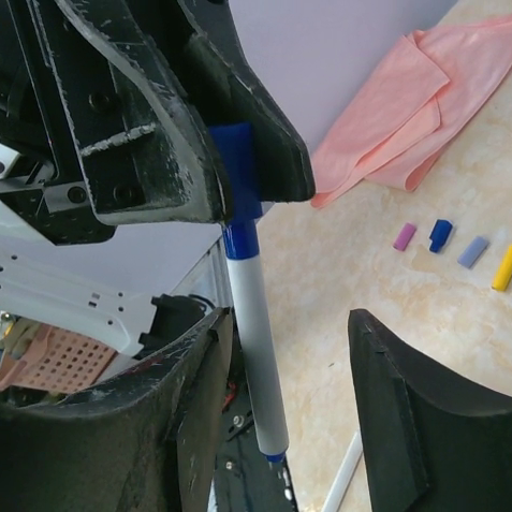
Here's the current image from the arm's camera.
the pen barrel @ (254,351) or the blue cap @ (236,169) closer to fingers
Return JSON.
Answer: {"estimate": "pen barrel"}
